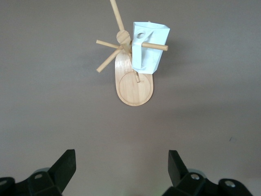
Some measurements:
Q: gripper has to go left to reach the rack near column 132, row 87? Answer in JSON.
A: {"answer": false}
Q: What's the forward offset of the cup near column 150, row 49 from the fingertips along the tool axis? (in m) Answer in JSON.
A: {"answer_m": 0.185}
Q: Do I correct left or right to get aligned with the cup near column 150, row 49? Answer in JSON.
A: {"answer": "right"}
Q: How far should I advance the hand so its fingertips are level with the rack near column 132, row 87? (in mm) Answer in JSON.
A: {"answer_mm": 435}
